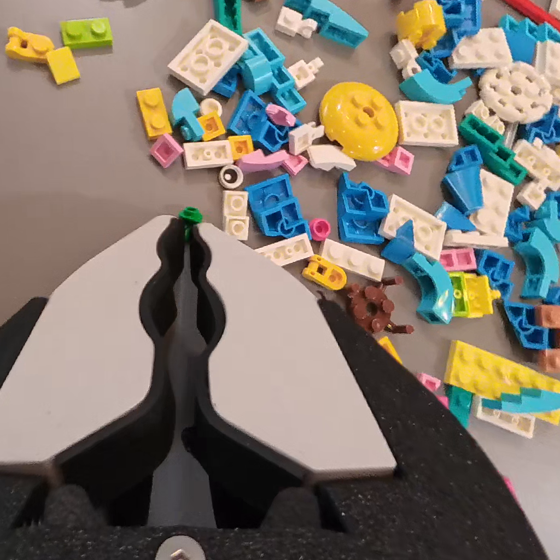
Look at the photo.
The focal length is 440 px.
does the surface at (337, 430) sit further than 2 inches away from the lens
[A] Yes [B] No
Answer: [A] Yes
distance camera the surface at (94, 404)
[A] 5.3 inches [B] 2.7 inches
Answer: [B] 2.7 inches
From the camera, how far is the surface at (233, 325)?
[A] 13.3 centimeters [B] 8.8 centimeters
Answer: [B] 8.8 centimeters
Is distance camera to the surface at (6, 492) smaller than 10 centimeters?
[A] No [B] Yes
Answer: [B] Yes
